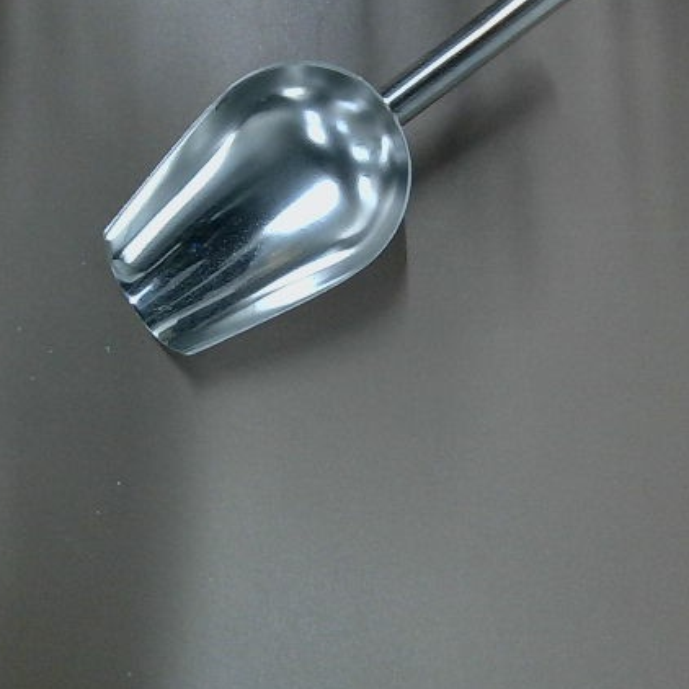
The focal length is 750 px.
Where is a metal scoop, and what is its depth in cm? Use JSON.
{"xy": [273, 213], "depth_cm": 33.2}
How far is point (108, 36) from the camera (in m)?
0.366
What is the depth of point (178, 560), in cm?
34.8
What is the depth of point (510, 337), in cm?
35.0
